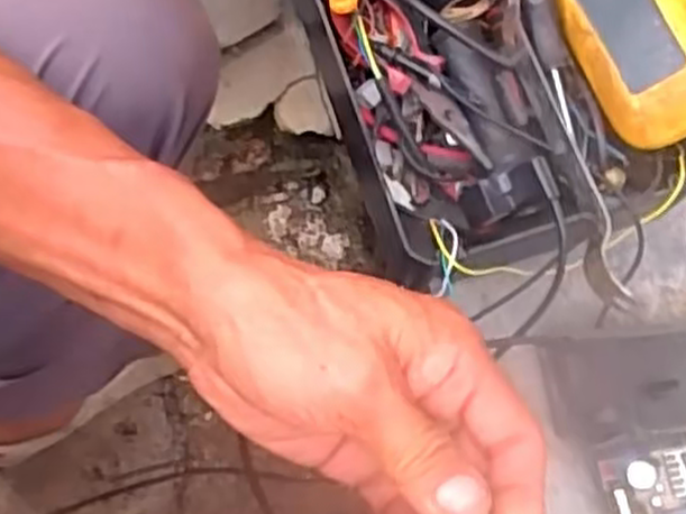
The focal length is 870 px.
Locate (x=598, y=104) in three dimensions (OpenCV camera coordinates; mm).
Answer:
(164, -99, 547)

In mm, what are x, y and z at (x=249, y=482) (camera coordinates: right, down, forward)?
(-83, 197, 801)

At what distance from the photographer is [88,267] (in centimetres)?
33.7

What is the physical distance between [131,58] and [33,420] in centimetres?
41.9

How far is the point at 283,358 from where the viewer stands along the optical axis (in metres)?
0.294

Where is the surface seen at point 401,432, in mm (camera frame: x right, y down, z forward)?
(19, 57, 295)

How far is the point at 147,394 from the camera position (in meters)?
0.812

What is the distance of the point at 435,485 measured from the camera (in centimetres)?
29.6

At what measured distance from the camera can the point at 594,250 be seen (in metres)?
0.498

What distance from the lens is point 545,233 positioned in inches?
20.35

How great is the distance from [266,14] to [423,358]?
0.532m

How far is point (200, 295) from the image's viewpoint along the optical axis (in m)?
0.308

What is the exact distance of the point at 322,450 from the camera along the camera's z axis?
337mm

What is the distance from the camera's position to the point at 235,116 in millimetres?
779
